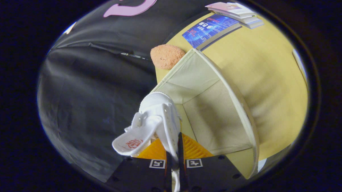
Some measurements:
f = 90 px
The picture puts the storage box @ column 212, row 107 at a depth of 26 centimetres.
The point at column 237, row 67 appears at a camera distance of 22 centimetres.
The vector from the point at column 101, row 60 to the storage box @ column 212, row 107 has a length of 72 centimetres.
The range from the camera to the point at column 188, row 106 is 32 centimetres.
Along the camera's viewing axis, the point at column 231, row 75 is 23 centimetres out.
